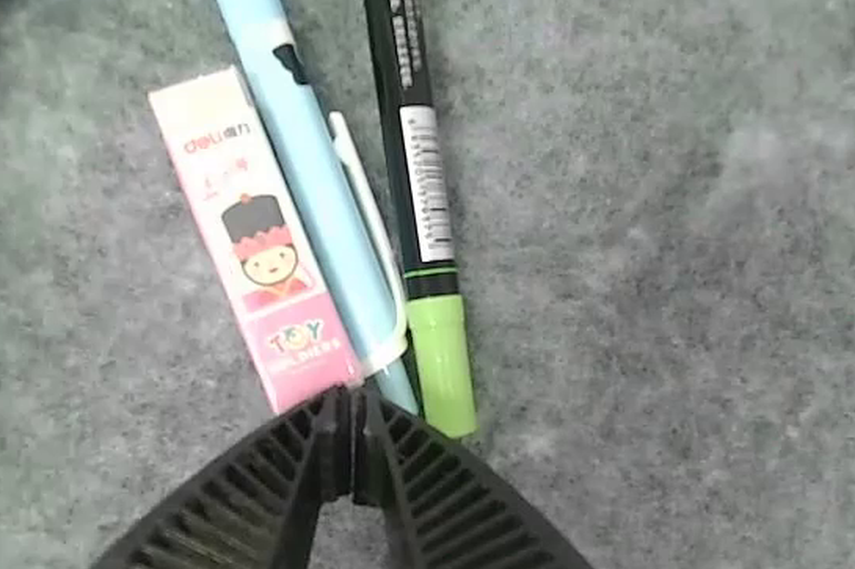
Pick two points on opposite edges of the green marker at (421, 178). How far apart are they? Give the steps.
Physical size ≈ 1.0 cm
Edge pixels: (389, 183), (445, 175)
Size in the image = √((445 − 389)² + (183 − 175)²) = 57 px
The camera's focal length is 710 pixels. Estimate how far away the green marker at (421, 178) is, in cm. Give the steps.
Distance from the camera = focal length × physical size ÷ size in the image = 710 × 1.0 ÷ 57 = 12.5 cm
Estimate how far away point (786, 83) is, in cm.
14.9
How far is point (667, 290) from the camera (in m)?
0.143
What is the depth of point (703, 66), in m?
0.147
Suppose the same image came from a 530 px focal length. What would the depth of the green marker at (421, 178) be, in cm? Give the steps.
Distance from the camera = focal length × physical size ÷ size in the image = 530 × 1.0 ÷ 57 = 9.3 cm
